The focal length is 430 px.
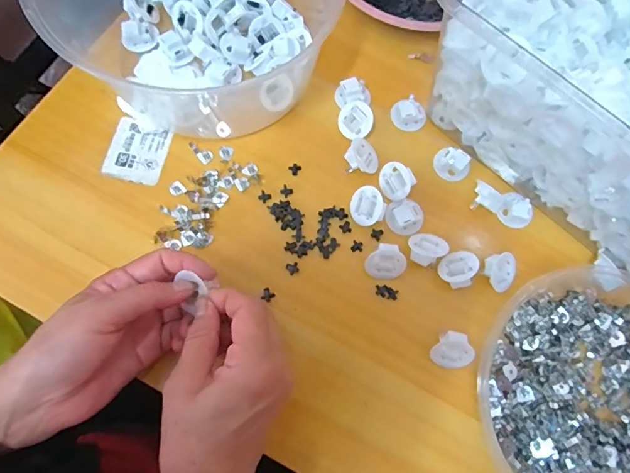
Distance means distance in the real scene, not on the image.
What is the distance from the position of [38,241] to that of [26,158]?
76 millimetres

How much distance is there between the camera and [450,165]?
0.373m

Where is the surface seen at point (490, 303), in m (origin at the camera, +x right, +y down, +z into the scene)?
(0.143, 0.055, 0.340)

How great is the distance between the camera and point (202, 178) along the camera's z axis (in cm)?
37.8

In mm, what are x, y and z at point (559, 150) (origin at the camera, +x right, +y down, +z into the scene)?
(174, -61, 291)

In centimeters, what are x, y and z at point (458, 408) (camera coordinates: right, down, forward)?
(11.2, 13.3, 32.4)

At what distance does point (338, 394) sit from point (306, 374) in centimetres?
2.9

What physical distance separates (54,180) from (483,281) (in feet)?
1.227

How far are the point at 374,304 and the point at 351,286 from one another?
24 mm

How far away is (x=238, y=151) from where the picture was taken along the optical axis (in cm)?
38.7

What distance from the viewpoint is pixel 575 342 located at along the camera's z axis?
12.88 inches

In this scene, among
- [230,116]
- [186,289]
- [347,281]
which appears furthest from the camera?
[230,116]

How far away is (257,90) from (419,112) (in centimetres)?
14.9

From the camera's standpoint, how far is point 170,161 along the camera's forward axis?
38.4cm

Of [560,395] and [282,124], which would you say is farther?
[282,124]

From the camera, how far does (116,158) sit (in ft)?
1.273

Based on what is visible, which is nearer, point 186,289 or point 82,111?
point 186,289

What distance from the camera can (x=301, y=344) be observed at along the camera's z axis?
13.43 inches

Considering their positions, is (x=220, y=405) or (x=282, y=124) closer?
(x=220, y=405)

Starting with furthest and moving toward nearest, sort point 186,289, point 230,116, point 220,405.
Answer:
1. point 230,116
2. point 186,289
3. point 220,405

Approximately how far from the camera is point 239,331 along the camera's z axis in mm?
265

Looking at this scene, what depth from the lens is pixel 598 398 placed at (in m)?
0.321
